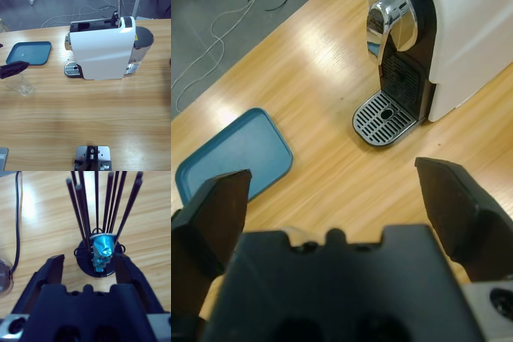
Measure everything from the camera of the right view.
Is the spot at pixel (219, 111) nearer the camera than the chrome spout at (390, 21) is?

Nope.

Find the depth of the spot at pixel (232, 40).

1.748 m.

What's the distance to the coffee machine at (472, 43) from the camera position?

0.222 m.

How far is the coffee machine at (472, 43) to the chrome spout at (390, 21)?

0.092 m.

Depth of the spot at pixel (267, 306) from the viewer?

0.040 m.

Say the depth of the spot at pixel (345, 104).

0.394 m.

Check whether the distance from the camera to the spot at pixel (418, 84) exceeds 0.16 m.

Yep.

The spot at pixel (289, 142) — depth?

0.399 m.

